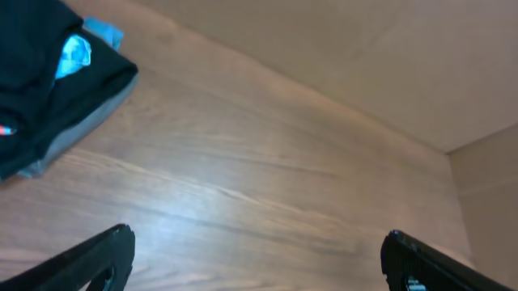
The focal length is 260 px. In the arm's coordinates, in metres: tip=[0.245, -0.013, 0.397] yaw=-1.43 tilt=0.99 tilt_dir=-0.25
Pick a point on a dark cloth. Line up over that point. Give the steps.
Dark cloth: pixel (45, 106)
Going straight down, the gripper lands at: (131, 258)
Error right in the image ≈ -0.151 m
Error up in the image ≈ 0.182 m
Image right, in the arm's axes = (cos(yaw), sin(yaw)) = (cos(-1.43), sin(-1.43)) = (0.140, -0.990)
Image up, in the arm's axes = (-sin(yaw), cos(yaw)) = (0.990, 0.140)
Move = error right · image right + error up · image up = -0.151 · (0.140, -0.990) + 0.182 · (0.990, 0.140) = (0.159, 0.175) m
Goal = tip + move = (0.245, -0.013) + (0.159, 0.175) = (0.404, 0.162) m
Distance to move = √(0.159² + 0.175²) = 0.236 m
Lined up before moving (within 0.02 m)? 0.236 ≥ 0.02, so no
